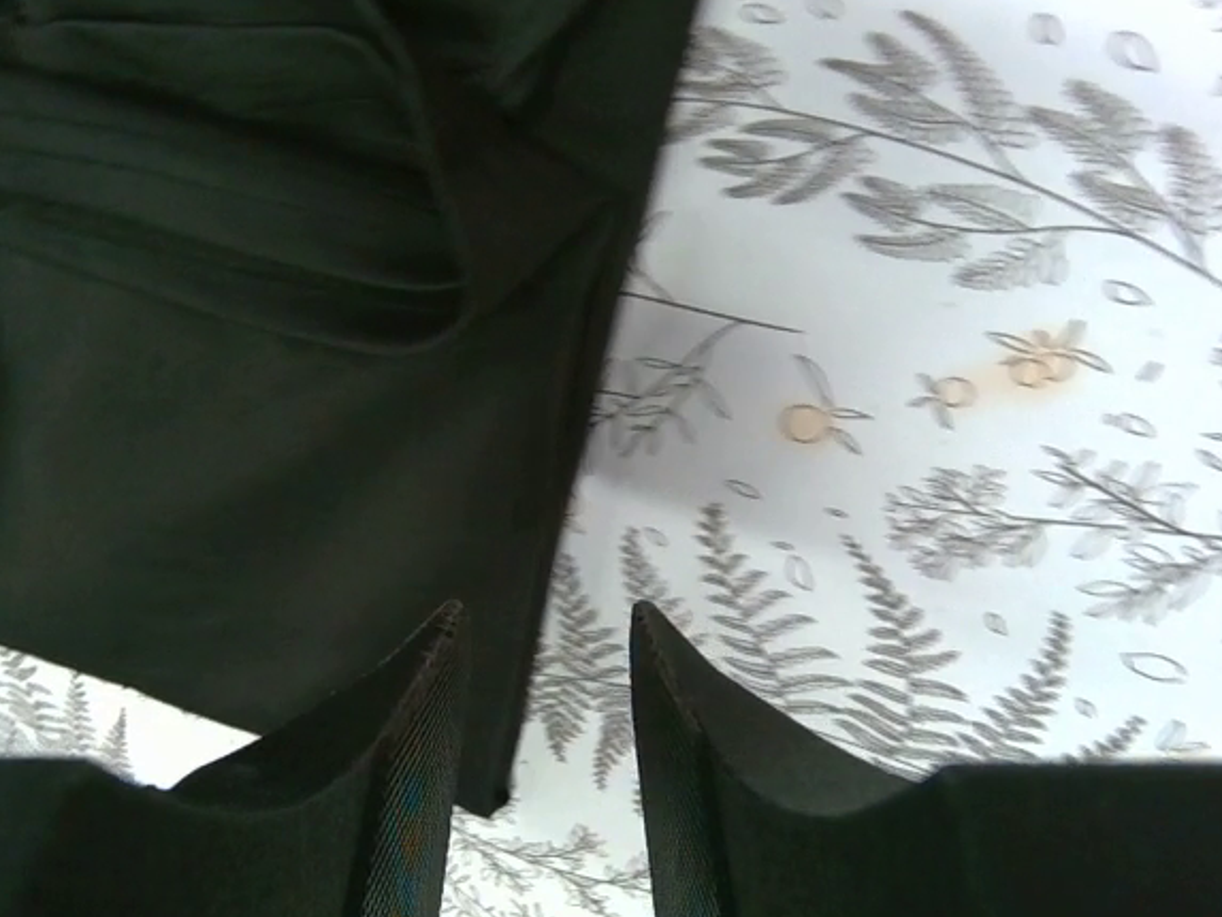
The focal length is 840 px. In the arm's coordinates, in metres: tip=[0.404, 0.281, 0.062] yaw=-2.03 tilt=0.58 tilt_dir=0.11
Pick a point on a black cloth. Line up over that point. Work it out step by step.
Black cloth: at (252, 267)
Spot straight below the gripper: (618, 521)
Offset right in the picture ≈ -0.070 m
Offset up in the picture ≈ 0.056 m
Picture right, in the arm's axes = (cos(yaw), sin(yaw)) = (cos(-2.03), sin(-2.03)) = (-0.443, -0.896)
Picture up, in the arm's axes = (-sin(yaw), cos(yaw)) = (0.896, -0.443)
Move = offset right * picture right + offset up * picture up = -0.070 * (-0.443, -0.896) + 0.056 * (0.896, -0.443) = (0.081, 0.038) m
New position = tip + move = (0.404, 0.281) + (0.081, 0.038) = (0.485, 0.319) m
Length of the move = sqrt(0.081^2 + 0.038^2) = 0.089 m
Already lined up (within 0.02 m)? 0.089 >= 0.02, so no
